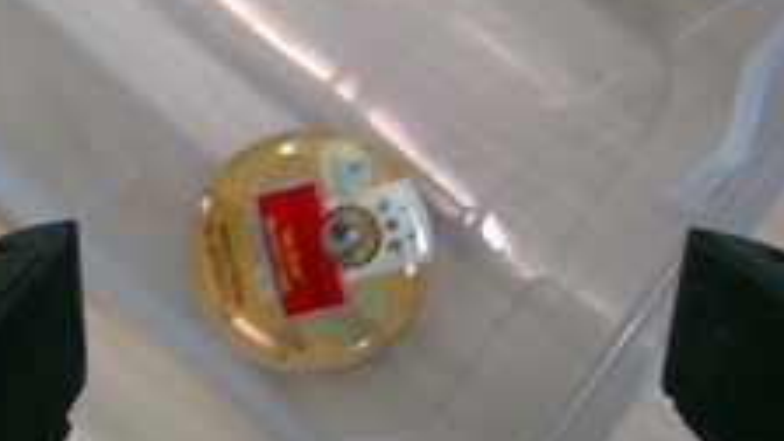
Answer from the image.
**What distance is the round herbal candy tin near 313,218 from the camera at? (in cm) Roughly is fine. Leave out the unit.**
22

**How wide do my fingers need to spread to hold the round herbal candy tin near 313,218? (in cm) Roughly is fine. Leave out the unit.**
7

